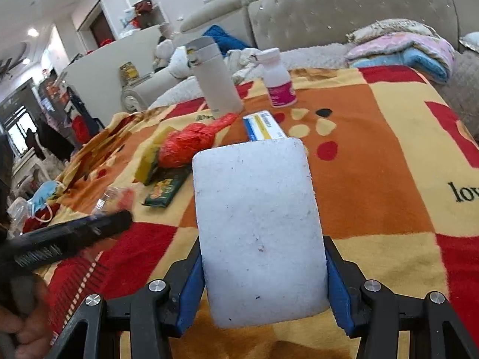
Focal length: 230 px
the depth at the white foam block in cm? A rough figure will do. around 10 cm
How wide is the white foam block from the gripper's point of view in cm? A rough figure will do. around 6 cm
